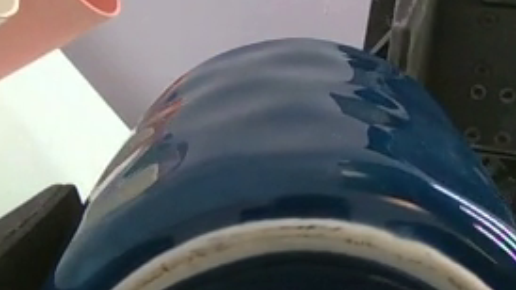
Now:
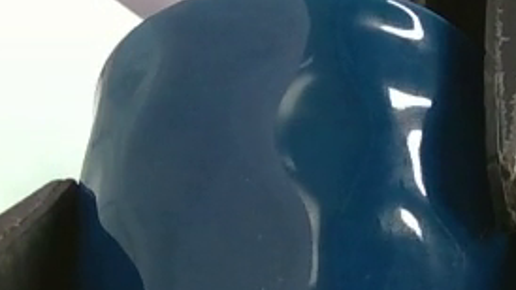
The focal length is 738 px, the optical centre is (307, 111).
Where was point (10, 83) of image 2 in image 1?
[20, 162]
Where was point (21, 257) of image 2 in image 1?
on the gripper
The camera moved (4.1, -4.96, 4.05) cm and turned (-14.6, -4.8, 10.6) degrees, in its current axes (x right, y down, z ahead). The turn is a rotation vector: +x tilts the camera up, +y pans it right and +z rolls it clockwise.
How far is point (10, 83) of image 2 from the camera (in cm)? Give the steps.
In image 1: (20, 162)
Lens distortion: small
Without the rotation = (20, 162) rotated by (14.6, 4.8, -10.6) degrees = (84, 20)
Shift in x = 84 − 10 = 74 px
Pixels from centre = 84 − 307 = -223 px
Depth = (focal length × move right − pixels from centre × move ahead) / shift = (738 × 4.1 − (-223) × 4.05) / 74 = (3025.8 − (-903.15)) / 74 = 3928.95 / 74 = 53.1 cm
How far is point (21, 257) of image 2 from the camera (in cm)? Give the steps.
In image 1: it moves with the camera, so can't triangulate
Depth by eye ≈ 11.5 cm
